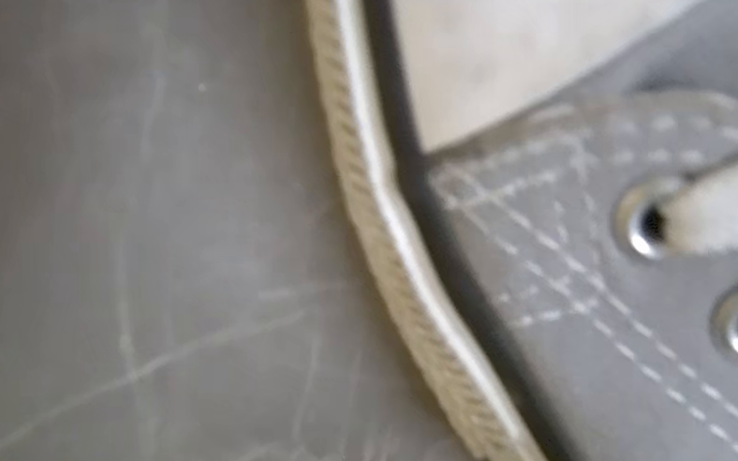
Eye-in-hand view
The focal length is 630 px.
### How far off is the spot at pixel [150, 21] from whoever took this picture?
10 centimeters

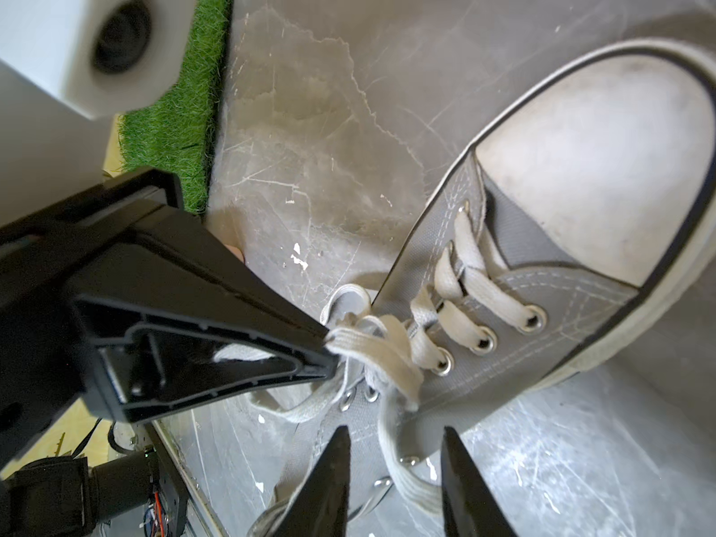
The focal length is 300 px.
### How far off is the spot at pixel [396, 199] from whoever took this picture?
18 centimeters

